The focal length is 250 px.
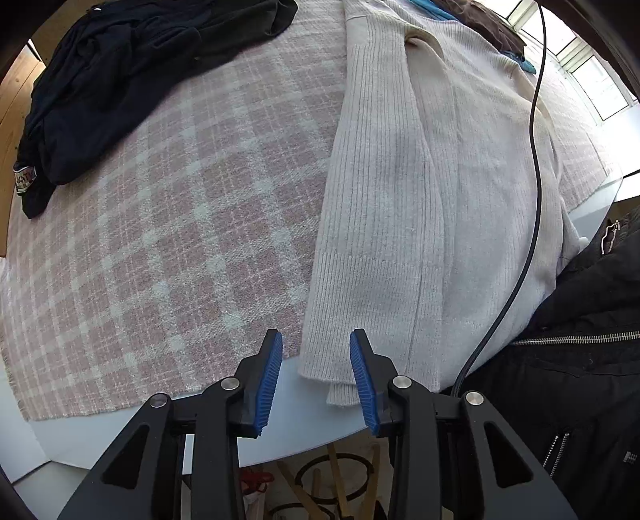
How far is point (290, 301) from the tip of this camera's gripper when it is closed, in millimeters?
39

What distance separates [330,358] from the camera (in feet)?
0.476

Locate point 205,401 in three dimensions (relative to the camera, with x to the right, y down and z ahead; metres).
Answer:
(-0.034, 0.040, 0.062)

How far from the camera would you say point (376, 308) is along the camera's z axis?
0.491 feet

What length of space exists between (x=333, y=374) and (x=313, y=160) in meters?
0.155

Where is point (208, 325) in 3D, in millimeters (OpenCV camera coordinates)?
(-75, 37, 155)

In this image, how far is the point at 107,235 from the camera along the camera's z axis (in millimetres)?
153

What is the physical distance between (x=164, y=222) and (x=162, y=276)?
0.137 ft

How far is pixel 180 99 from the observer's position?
0.173 m

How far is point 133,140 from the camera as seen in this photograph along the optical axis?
0.164m

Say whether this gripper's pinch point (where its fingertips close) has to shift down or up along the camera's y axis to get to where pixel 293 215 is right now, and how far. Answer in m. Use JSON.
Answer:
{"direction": "up", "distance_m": 0.073}

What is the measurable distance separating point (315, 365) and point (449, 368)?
0.113 m

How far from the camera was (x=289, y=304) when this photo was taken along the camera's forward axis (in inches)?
6.36

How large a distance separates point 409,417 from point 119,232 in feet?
0.741

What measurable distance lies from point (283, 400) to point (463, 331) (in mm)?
150

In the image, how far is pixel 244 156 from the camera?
171 mm

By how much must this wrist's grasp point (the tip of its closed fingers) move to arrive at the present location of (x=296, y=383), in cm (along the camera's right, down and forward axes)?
(-1.4, 4.3, 2.6)

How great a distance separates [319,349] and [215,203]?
12.5 centimetres

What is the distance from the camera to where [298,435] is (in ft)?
0.500

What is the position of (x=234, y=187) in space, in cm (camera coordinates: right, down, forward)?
(-6.1, -6.2, 16.8)

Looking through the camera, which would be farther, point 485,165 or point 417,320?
point 485,165

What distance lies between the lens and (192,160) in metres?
0.166

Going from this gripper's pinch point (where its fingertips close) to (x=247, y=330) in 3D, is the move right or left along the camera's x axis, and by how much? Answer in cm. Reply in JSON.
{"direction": "left", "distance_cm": 4.7}
